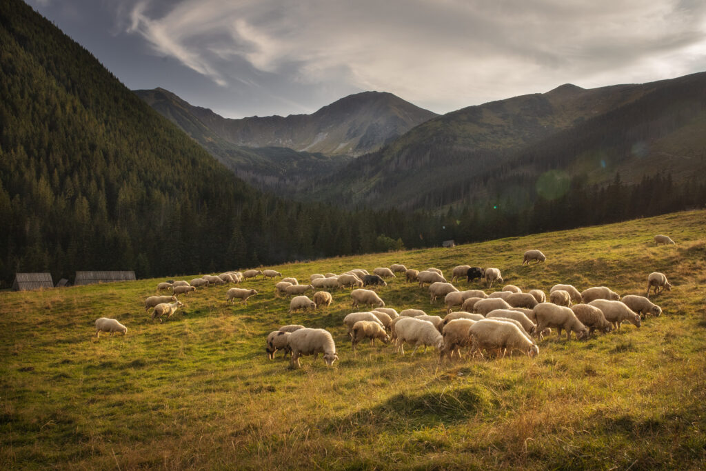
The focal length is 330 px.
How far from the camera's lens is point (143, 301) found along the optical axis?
1166 inches

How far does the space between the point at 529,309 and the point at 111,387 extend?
20.8m

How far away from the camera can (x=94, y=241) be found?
78.1 m

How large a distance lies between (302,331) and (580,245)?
37.3m

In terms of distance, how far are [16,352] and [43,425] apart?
10841mm

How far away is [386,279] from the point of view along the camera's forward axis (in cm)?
3369

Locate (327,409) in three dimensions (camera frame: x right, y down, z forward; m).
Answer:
(-0.69, 4.64, 8.84)

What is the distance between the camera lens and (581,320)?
15.8 metres

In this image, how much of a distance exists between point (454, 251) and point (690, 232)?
25.7 meters

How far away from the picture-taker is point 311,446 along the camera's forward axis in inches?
264

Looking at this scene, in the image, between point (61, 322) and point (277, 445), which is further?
point (61, 322)

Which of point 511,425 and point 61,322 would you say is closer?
point 511,425

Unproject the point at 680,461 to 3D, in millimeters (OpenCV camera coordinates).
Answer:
(4883, 3368, 4953)

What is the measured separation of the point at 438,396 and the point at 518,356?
19.1ft

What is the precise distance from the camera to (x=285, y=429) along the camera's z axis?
7.73m

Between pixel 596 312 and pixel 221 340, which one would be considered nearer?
pixel 596 312

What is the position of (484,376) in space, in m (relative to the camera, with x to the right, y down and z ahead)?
(3.68, 3.94, 9.31)

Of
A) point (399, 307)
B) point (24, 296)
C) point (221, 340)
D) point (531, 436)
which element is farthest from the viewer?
point (24, 296)

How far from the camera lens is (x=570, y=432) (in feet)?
19.5

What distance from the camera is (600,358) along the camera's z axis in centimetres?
1147

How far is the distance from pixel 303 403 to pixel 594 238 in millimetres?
45971

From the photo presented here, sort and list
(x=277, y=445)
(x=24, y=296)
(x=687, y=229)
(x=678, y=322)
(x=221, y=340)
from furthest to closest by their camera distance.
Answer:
(x=687, y=229)
(x=24, y=296)
(x=221, y=340)
(x=678, y=322)
(x=277, y=445)

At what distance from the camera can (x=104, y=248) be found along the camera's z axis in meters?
78.1
